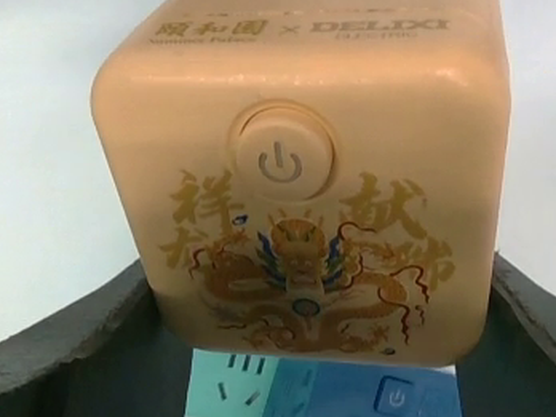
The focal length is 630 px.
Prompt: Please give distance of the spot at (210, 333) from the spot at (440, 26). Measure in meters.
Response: ~0.067 m

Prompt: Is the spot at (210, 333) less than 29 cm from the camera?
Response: yep

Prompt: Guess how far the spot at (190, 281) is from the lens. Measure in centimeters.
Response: ~11.1 cm

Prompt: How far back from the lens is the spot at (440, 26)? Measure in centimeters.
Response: ~8.8 cm

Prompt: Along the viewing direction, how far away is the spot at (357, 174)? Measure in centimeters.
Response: ~9.1 cm

